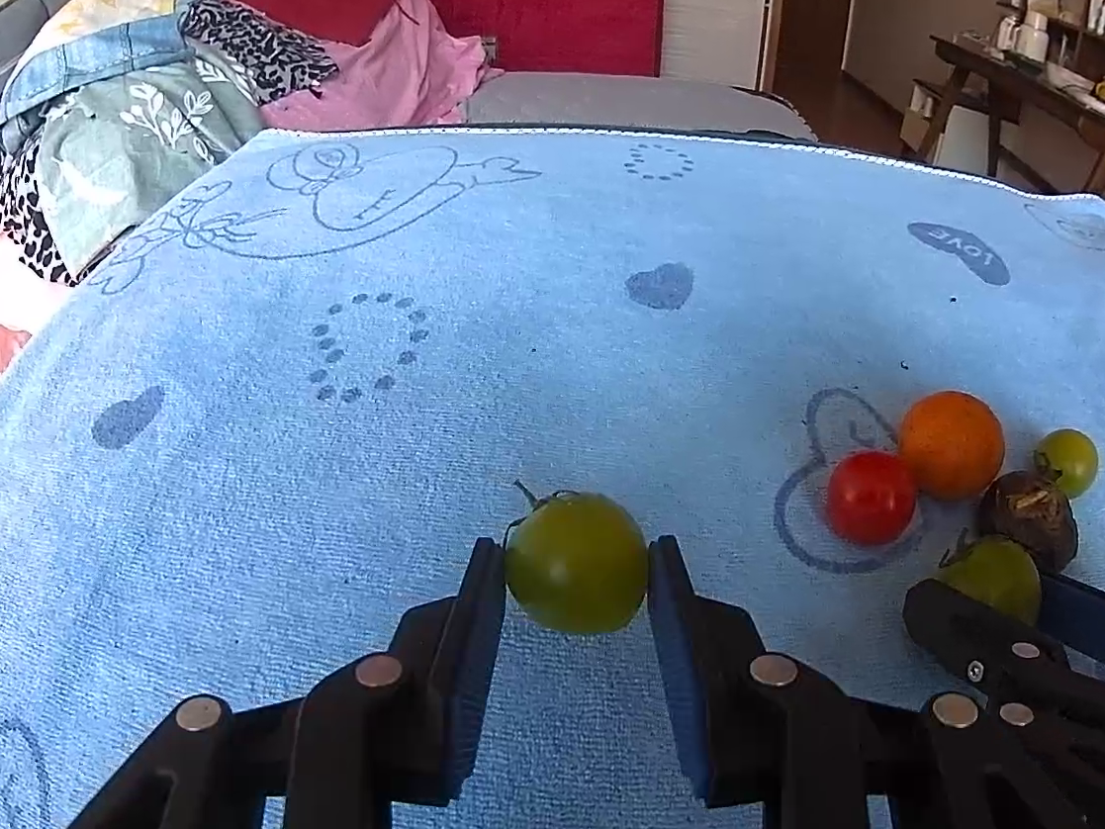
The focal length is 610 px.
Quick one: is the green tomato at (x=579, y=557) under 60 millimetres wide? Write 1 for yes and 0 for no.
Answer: 1
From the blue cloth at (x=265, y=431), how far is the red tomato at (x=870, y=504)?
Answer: I get 19.8 centimetres.
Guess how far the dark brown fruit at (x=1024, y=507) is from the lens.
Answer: Somewhere near 15.4 centimetres.
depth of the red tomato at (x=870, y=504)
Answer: I'd say 16.1 centimetres.
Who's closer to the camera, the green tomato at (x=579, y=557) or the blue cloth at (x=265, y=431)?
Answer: The green tomato is closest.
